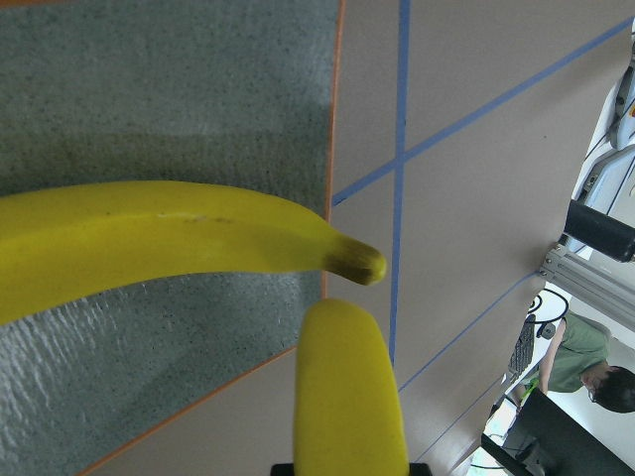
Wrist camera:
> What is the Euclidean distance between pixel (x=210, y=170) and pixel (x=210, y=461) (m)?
It's about 0.320 meters.
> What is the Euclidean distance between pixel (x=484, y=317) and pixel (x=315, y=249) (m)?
It's about 0.617 meters.
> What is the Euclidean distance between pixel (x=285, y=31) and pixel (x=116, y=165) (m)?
It's about 0.084 meters.
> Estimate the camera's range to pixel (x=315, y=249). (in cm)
20.4 centimeters.
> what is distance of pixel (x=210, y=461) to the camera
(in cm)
I'd say 42.1 centimeters.
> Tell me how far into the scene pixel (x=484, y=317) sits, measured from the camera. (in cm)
About 74.5 centimeters.
